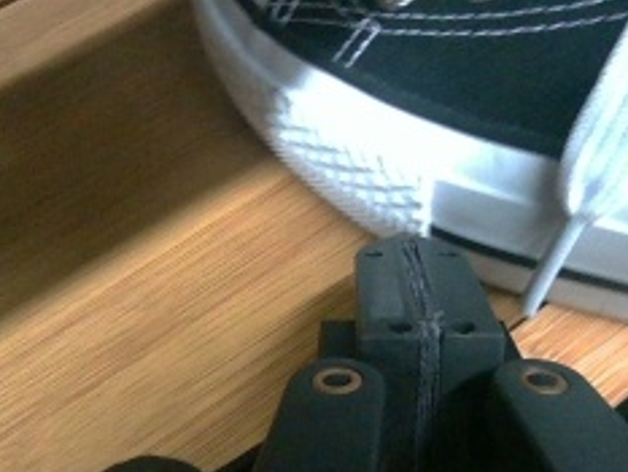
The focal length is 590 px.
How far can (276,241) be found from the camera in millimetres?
130

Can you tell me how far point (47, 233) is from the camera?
145 mm

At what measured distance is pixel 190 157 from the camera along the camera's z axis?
15.0 cm

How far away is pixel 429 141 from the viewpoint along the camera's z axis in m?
0.110

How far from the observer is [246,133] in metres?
0.151

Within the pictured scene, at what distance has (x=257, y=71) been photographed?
12.5cm

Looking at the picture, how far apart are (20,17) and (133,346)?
0.437ft

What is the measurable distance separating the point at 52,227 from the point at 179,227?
1.30 inches

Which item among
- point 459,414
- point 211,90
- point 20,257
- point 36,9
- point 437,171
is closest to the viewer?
point 459,414

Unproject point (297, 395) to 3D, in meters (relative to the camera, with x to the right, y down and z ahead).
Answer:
(-0.002, 0.018, 0.066)

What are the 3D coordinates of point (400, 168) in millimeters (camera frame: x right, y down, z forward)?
(17, -13, 113)

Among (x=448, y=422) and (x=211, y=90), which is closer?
(x=448, y=422)

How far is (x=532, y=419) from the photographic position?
61 mm

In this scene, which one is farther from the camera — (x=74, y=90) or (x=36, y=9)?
(x=36, y=9)

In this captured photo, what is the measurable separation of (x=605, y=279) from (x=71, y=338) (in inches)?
4.35

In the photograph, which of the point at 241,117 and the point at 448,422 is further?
the point at 241,117

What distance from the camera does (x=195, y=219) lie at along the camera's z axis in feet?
0.453

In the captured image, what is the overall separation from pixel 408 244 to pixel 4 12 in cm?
17.2

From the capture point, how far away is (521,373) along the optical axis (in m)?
0.070

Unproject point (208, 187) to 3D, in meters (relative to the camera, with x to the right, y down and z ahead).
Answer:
(-0.025, -0.011, 0.143)

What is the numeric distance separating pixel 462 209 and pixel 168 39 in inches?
4.41

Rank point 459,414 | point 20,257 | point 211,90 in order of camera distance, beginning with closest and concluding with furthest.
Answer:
point 459,414 < point 20,257 < point 211,90

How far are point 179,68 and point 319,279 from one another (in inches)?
3.29
